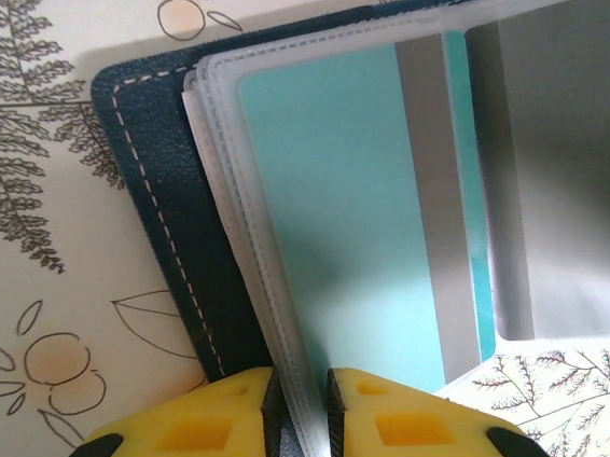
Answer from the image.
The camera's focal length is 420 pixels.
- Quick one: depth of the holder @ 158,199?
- 7.5 cm
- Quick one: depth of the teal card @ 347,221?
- 8.8 cm
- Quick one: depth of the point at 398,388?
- 7.7 cm
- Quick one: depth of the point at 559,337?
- 12.2 cm
